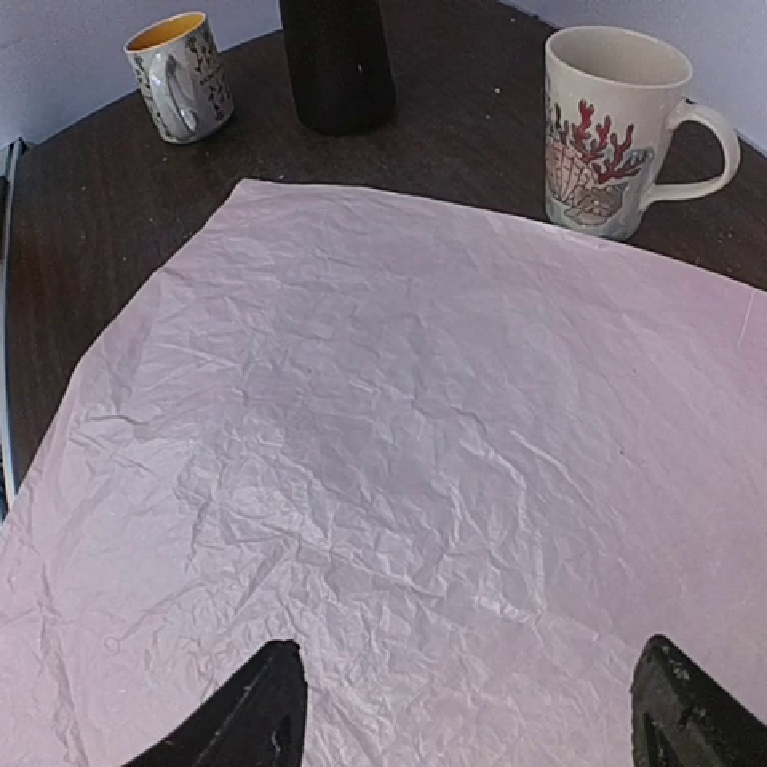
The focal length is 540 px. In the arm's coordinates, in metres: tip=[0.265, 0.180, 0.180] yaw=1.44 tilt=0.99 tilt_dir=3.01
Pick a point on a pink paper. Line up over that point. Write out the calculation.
Pink paper: pixel (465, 451)
Where the gripper would land: (465, 684)
Gap right in the picture: about 0.002 m
Gap up in the picture: about 0.125 m
Picture right, in the arm's axes = (cos(yaw), sin(yaw)) = (cos(1.44), sin(1.44)) = (0.130, 0.991)
Picture up, in the arm's axes = (-sin(yaw), cos(yaw)) = (-0.991, 0.130)
Move = gap right * picture right + gap up * picture up = 0.002 * (0.130, 0.991) + 0.125 * (-0.991, 0.130) = (-0.124, 0.018) m
Goal = tip + move = (0.265, 0.180) + (-0.124, 0.018) = (0.141, 0.198) m
Distance to move = sqrt((-0.124)^2 + 0.018^2) = 0.125 m
Lined up before the move (within 0.02 m)? 0.125 >= 0.02, so no
